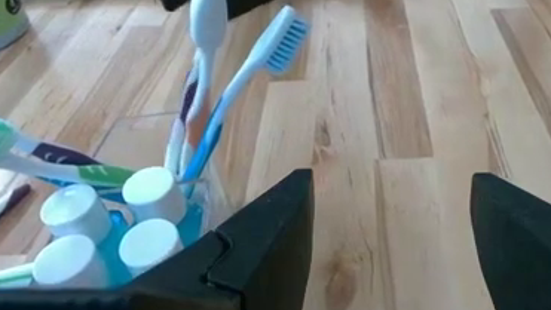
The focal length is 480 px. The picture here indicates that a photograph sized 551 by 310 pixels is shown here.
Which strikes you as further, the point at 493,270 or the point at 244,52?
the point at 244,52

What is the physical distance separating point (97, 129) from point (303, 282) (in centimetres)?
36.3

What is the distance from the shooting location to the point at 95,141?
0.410 meters

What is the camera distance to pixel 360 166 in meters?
0.342

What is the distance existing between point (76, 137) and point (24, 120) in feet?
0.206

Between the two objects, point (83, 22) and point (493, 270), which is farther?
point (83, 22)

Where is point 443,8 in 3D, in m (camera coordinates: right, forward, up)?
(0.179, 0.484, 0.157)

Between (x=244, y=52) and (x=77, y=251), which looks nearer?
(x=77, y=251)

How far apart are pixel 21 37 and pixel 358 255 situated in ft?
1.522

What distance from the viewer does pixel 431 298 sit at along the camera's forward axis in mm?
263

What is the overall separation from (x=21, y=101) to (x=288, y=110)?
0.248m

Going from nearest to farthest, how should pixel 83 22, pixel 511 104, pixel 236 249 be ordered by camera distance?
pixel 236 249 < pixel 511 104 < pixel 83 22

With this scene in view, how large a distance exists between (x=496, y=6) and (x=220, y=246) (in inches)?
19.50

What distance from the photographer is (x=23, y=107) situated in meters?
0.462

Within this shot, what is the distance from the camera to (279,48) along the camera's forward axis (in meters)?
0.214

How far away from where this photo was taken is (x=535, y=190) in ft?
0.982

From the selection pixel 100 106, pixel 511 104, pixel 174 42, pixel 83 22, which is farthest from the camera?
pixel 83 22

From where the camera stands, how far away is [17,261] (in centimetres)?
33.5

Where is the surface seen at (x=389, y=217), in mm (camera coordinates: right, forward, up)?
(74, 307, -40)

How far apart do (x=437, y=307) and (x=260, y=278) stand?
222mm

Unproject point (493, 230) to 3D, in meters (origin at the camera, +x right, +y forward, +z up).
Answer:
(0.042, 0.088, -0.015)

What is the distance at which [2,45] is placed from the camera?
0.544m

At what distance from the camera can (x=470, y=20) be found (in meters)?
0.462
